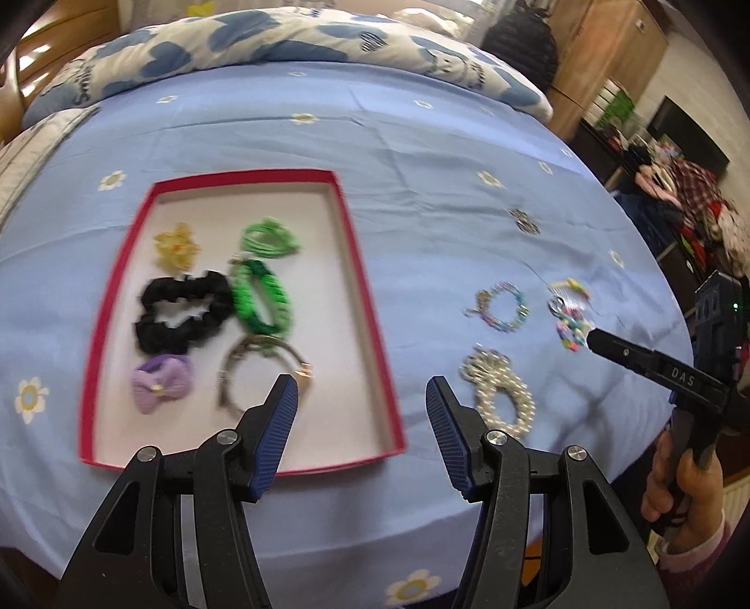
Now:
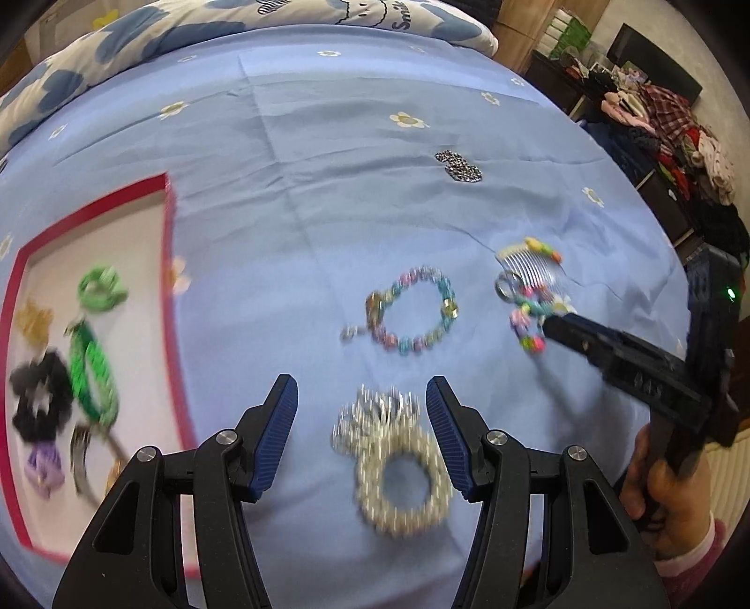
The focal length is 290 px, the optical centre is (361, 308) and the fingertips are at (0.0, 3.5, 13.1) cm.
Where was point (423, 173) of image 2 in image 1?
[503, 222]
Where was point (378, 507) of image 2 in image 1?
[492, 416]
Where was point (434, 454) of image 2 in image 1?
[521, 391]
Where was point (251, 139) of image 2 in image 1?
[384, 166]
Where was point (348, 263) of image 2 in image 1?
[465, 269]
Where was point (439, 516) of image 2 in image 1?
[525, 430]
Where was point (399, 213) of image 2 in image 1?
[491, 246]
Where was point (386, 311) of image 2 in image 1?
[489, 303]
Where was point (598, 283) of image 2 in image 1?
[613, 317]
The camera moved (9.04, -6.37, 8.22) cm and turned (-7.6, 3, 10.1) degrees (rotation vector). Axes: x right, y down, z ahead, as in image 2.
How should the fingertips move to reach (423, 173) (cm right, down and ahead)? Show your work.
Match in image 1: (503, 222)
Lens distortion: too large to triangulate
Depth by eye: about 26.9 cm
Right of the camera: about 6.3 cm
Down from the camera: about -13.9 cm
Offset = (right, down, depth) - fingertips = (6.3, -13.9, 26.9) - (0.0, 3.5, 13.1) = (6.3, -17.4, 13.8) cm
Is that point where the fingertips would close? no
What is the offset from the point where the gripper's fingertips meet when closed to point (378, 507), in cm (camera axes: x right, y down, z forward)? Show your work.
Match in image 1: (492, 416)
Lens distortion: too large to triangulate
Depth by eye: about 12.5 cm
Right of the camera: about 0.9 cm
Down from the camera: about 10.3 cm
Offset = (right, down, depth) - fingertips = (0.9, 10.3, 12.5) - (0.0, 3.5, 13.1) = (0.9, 6.8, -0.6) cm
Is that point where the fingertips would close? no
